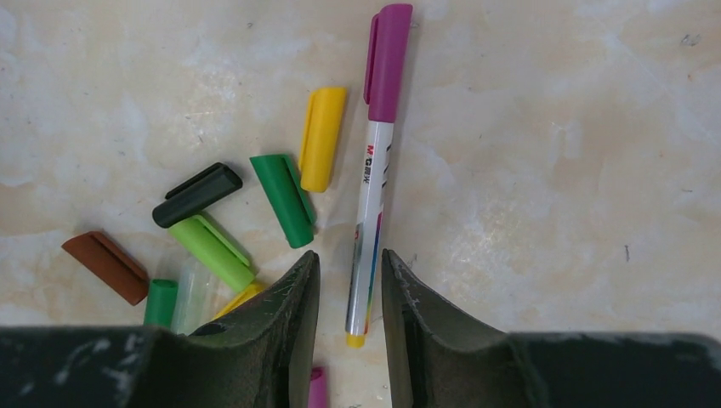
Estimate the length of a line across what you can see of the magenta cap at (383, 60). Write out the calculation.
True span ≈ 1.4 cm
Edge pixels: (367, 58), (403, 64)
Span in pixels = √((403 − 367)² + (64 − 58)²) = 36 px
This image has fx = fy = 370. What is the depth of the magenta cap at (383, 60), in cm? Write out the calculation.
Depth = focal length × true span / span in pixels = 370 × 1.4 / 36 = 14.4 cm
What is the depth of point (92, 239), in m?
0.17
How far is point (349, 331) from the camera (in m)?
0.16
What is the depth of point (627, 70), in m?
0.14
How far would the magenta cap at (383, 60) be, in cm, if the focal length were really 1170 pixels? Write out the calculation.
Depth = focal length × true span / span in pixels = 1170 × 1.4 / 36 = 45.5 cm
